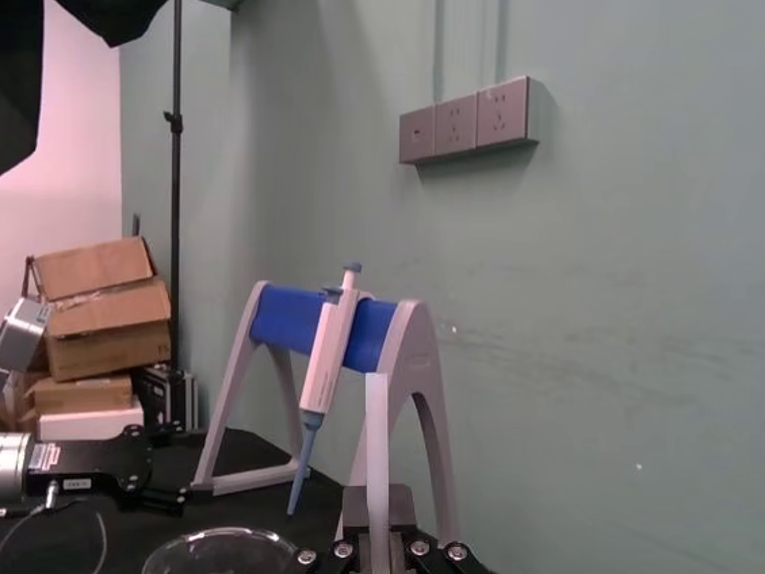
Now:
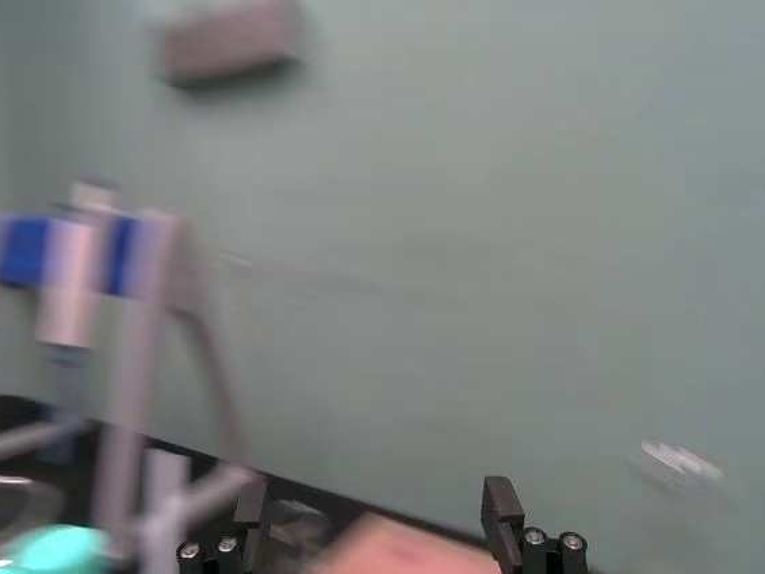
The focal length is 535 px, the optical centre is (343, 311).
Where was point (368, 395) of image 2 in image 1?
[585, 490]
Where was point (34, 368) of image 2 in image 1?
[258, 403]
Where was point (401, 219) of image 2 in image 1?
[639, 306]
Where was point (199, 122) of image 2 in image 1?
[430, 197]
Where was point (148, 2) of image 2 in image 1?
[393, 91]
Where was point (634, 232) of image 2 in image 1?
out of view
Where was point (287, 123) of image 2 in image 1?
[518, 202]
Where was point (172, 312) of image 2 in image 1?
[406, 390]
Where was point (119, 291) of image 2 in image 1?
[360, 365]
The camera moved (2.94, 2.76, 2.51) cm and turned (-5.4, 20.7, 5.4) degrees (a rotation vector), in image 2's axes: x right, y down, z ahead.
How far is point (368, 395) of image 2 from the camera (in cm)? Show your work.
Same point in image 1: (585, 490)
Lens distortion: small
With the camera's turn undone = (585, 490) rotated by (5.4, -20.7, -5.4) degrees = (386, 410)
Disparity in x = 386 - 368 = 18 px
Pixels from centre = 386 - 343 = 43 px
Depth = (focal length × move right - pixels from centre × move ahead) / disparity = (535 × 2.94 - 43 × 2.51) / 18 = (1572.9 - 107.93) / 18 = 1464.97 / 18 = 81.4 cm
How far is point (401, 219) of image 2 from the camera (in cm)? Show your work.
Same point in image 1: (639, 306)
Lens distortion: small
With the camera's turn undone = (639, 306) rotated by (5.4, -20.7, -5.4) degrees = (418, 242)
Disparity in y = 242 - 219 = 23 px
Pixels from centre = 242 - 311 = -69 px
Depth = (focal length × move down - pixels from centre × move ahead) / disparity = (535 × 2.76 - (-69) × 2.51) / 23 = (1476.6 - (-173.19)) / 23 = 1649.79 / 23 = 71.7 cm
